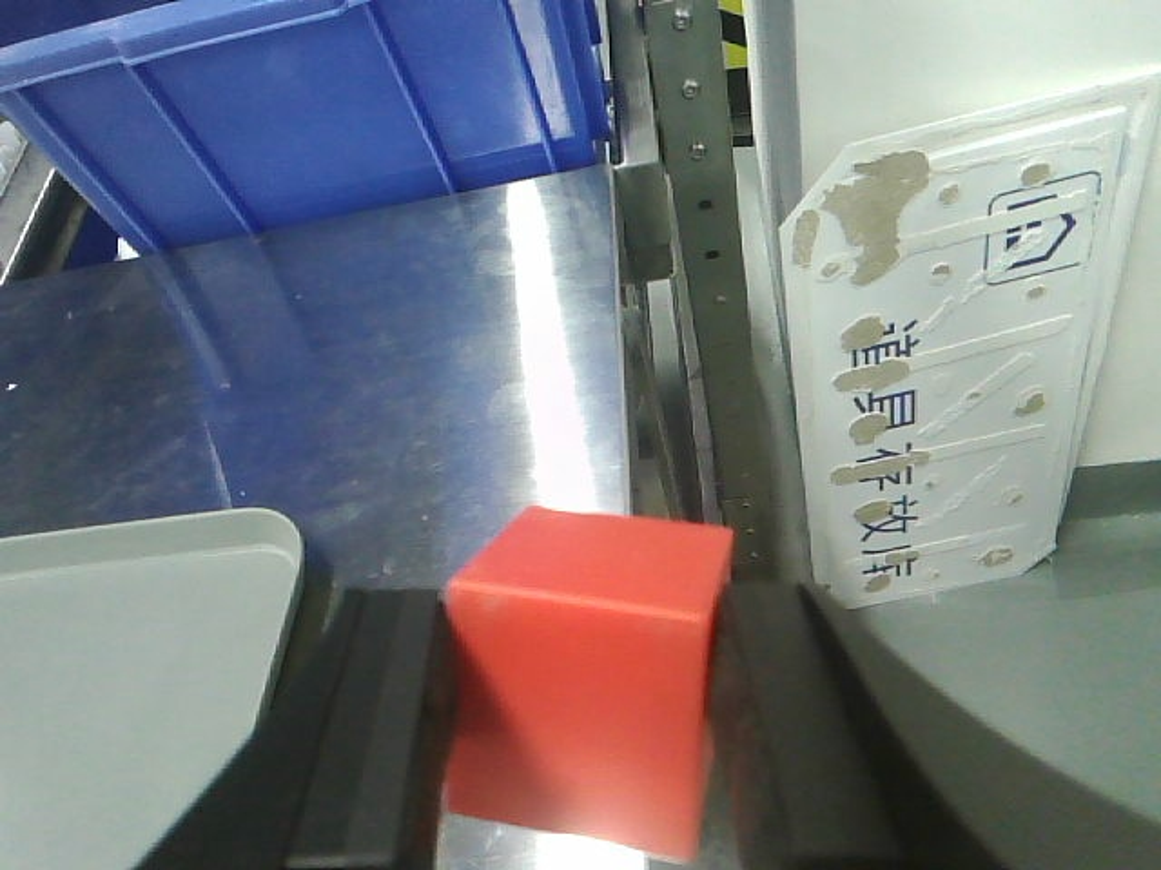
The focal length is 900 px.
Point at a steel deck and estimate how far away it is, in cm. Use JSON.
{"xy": [365, 347], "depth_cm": 46.0}
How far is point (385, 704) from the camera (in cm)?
9.3
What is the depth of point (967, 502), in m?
1.04
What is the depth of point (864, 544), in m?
1.08
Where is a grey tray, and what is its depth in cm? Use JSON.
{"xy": [127, 635], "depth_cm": 36.5}
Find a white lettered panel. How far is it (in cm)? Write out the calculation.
Position in the image: (962, 347)
Edges: (792, 361), (1108, 329)
Size in the image = sqrt((1108 - 792)^2 + (361 - 329)^2) = 318 px
Actual size ≈ 30.6 cm
Distance = focal length * actual size / size in the image = 900 * 30.6 / 318 = 86.6 cm
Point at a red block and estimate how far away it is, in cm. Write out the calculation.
Position in the image: (590, 673)
Edges: (561, 833), (594, 514)
Size in the image = sqrt((594 - 561)^2 + (833 - 514)^2) = 321 px
Actual size ≈ 4.4 cm
Distance = focal length * actual size / size in the image = 900 * 4.4 / 321 = 12.3 cm
